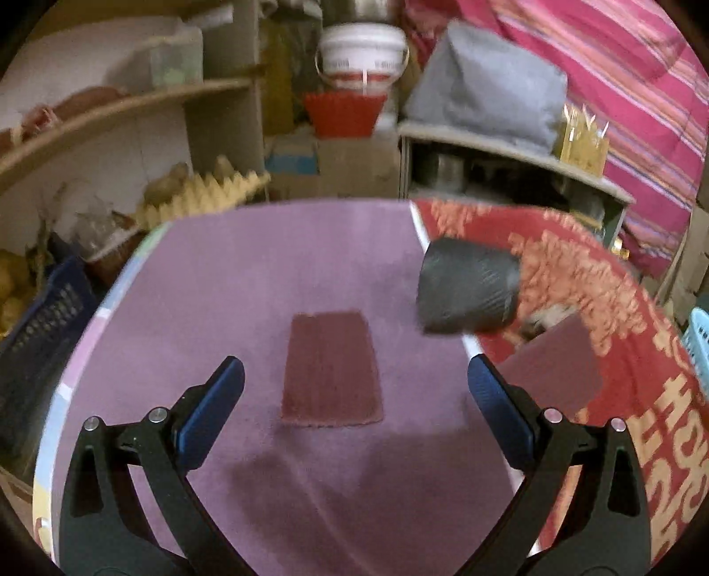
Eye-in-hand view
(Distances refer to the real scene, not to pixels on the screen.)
A straight line from the spot at pixel x=241, y=379 to the spot at pixel x=531, y=331 would be 20 centimeters long.
In this image, the depth of the spot at pixel x=282, y=223 is roughly 31 centimeters.
Between the spot at pixel x=298, y=156 and the spot at pixel x=241, y=379, the object deeper in the scene is the spot at pixel x=298, y=156.
The spot at pixel x=164, y=316 is at a depth of 20 centimeters.
The distance between the camera and the spot at pixel x=453, y=443 comes out to 13 centimeters.
From the look of it, the spot at pixel x=457, y=130 is 69 centimeters from the camera.
